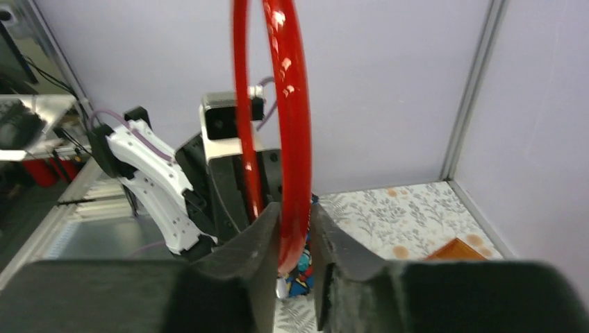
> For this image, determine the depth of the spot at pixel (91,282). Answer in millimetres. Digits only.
33
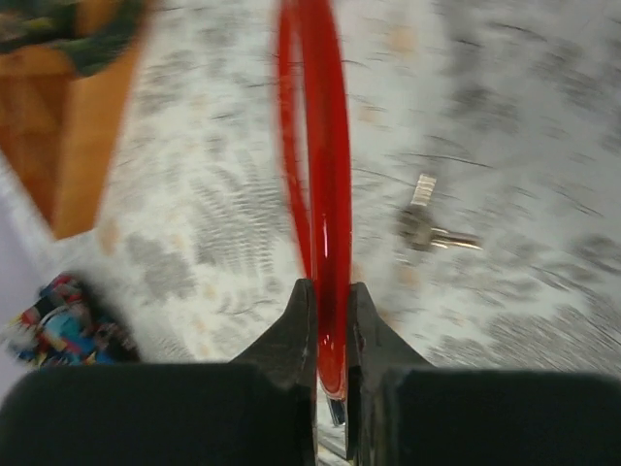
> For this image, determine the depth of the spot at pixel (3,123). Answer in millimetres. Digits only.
548
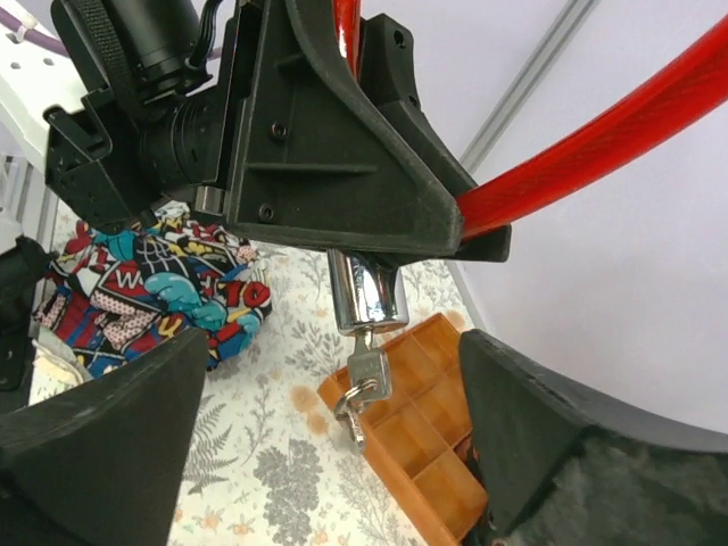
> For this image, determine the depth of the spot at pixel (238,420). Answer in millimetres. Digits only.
625
